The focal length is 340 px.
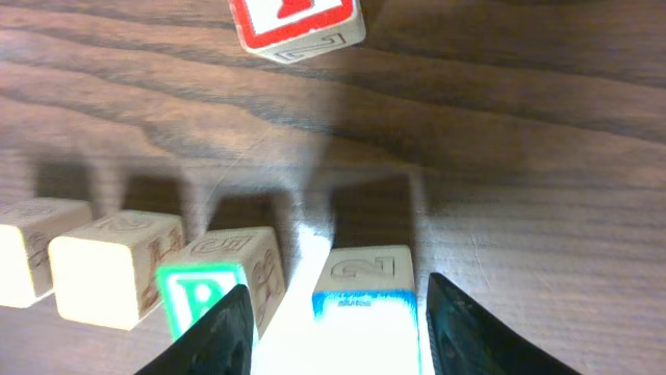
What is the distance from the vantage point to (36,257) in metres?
0.119

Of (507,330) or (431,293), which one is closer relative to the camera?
(507,330)

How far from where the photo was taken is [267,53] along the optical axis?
3.56 inches

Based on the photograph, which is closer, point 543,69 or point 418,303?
point 543,69

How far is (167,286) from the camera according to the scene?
0.106 meters

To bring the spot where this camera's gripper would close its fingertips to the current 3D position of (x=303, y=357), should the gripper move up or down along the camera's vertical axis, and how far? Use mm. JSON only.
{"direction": "down", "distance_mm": 36}

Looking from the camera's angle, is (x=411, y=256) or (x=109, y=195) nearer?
(x=411, y=256)

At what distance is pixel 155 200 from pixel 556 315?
0.155 m

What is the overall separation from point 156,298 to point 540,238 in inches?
5.28

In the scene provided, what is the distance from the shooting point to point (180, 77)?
121mm

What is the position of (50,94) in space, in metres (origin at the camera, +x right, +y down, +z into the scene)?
(-0.110, -0.036, 0.132)

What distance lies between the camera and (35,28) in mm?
127

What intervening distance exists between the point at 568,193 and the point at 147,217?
0.492 feet

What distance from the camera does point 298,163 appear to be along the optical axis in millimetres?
121

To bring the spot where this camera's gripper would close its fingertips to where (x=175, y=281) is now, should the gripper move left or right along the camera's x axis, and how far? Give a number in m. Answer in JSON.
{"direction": "left", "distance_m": 0.048}

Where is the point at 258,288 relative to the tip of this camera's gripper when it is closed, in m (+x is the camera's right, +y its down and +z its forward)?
(-0.023, -0.002, 0.015)

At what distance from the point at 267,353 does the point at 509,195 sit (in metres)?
0.113

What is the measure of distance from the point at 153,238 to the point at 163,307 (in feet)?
0.154

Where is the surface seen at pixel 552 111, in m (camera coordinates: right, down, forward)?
(0.068, -0.023, 0.103)

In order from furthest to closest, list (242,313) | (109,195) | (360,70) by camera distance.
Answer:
(109,195) > (360,70) > (242,313)

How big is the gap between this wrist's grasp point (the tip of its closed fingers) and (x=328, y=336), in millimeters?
7

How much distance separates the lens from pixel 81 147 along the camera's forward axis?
0.135 meters

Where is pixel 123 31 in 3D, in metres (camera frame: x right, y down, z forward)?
(-0.075, -0.056, 0.121)

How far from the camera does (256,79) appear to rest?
117mm

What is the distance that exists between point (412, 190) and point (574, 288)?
0.064 metres

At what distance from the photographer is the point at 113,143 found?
0.132m

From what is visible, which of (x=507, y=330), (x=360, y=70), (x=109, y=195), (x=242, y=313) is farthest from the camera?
(x=109, y=195)
